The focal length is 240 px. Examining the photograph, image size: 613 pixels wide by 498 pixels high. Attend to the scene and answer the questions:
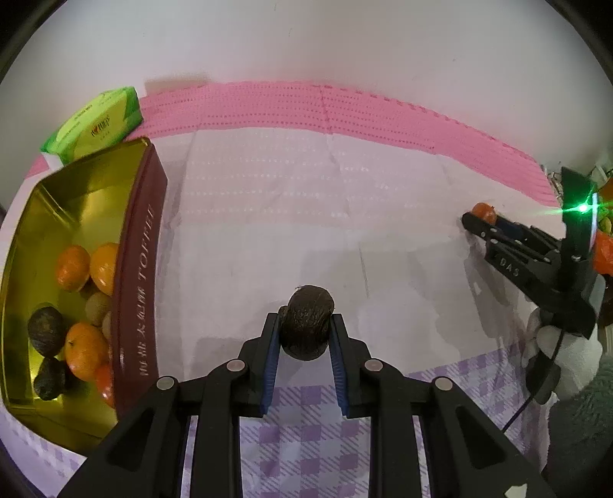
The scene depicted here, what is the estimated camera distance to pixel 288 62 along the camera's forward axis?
26.6cm

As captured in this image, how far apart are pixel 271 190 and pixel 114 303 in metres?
0.15

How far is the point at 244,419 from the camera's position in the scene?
118 mm

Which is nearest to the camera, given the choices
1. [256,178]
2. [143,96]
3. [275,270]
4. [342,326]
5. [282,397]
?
[342,326]

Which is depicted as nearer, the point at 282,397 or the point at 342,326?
the point at 342,326

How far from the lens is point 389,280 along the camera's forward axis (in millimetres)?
172

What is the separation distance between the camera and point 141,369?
101mm

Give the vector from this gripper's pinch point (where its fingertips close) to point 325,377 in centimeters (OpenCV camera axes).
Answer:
(1.3, 3.9, 0.6)

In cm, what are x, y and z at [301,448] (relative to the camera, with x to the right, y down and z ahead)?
(-0.2, 11.7, 11.3)

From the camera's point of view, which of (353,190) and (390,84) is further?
(390,84)

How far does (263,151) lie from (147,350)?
20.0cm

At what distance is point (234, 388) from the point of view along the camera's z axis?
0.07 meters

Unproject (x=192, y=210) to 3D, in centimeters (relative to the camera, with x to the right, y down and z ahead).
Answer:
(-9.3, -4.1, 17.7)

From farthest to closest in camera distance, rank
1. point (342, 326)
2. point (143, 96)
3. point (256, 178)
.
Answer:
point (143, 96) → point (256, 178) → point (342, 326)

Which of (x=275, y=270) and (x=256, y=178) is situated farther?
(x=256, y=178)

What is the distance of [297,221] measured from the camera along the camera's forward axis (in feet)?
0.60

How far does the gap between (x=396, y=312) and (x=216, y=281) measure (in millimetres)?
131

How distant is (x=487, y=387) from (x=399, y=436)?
7.13 inches

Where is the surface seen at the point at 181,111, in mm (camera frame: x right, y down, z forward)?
(-169, -203, 243)

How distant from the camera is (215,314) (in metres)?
0.14

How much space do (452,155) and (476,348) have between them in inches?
10.46

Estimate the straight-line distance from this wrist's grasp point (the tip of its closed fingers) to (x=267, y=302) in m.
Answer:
0.04

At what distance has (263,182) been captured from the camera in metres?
0.20

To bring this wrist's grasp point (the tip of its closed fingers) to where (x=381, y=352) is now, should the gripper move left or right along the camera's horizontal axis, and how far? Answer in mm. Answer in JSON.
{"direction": "right", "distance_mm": 52}

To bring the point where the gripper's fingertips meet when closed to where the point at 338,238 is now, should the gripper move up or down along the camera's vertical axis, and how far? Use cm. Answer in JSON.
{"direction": "up", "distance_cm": 5.1}

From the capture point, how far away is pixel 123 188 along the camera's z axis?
6.89 inches

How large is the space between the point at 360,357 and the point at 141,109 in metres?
0.42
